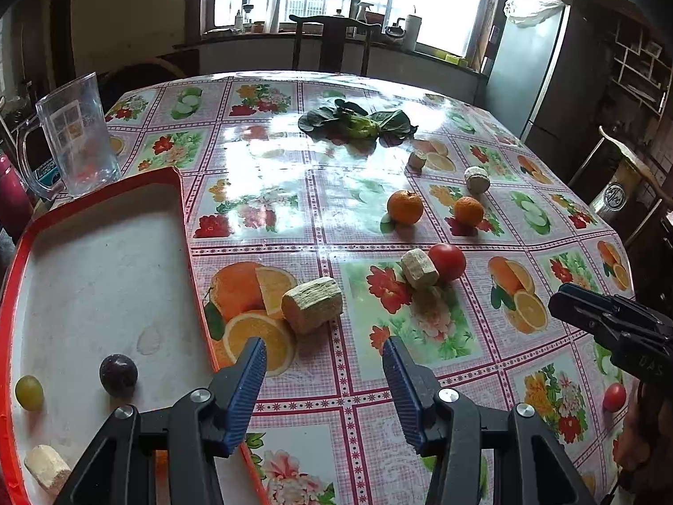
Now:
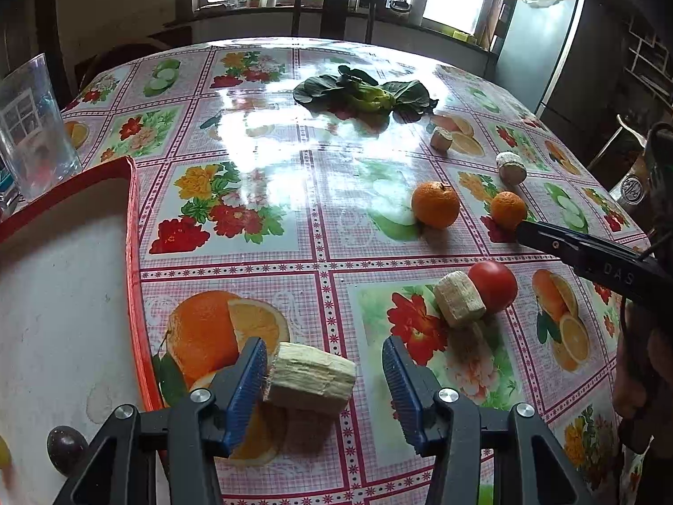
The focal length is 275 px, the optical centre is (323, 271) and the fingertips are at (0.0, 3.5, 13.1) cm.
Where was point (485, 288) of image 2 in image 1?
[441, 262]
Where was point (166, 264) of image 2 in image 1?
[208, 245]
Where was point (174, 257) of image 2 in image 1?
[213, 240]
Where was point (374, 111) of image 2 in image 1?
[362, 138]
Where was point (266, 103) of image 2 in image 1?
[276, 131]
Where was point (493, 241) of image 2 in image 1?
[454, 234]
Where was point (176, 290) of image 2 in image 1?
[216, 261]
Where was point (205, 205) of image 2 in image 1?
[234, 206]
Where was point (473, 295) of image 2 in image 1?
[427, 263]
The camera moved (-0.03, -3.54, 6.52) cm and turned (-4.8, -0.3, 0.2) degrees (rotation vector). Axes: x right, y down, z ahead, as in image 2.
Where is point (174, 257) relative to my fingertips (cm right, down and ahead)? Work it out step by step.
In image 1: (213, 240)
Lens distortion: too large to triangulate
Depth by eye ≈ 15.0 cm
Right of the camera ≈ -9.1 cm
Down from the camera ≈ -0.9 cm
From the fingertips = (right, down, depth) − fingertips = (-9.1, -0.9, 15.0) − (0.0, 3.5, 13.1) = (-9.1, -4.4, 1.9) cm
Would the fingertips close on that exact spot? no
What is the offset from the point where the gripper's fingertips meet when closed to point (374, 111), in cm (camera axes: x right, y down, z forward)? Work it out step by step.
In image 1: (362, 138)
Lens distortion: too large to triangulate
Depth by eye ≈ 26.5 cm
Right of the camera ≈ 5.6 cm
Down from the camera ≈ -17.9 cm
From the fingertips = (right, down, depth) − fingertips = (5.6, -17.9, 26.5) − (0.0, 3.5, 13.1) = (5.6, -21.4, 13.4) cm
Would the fingertips close on that exact spot? no
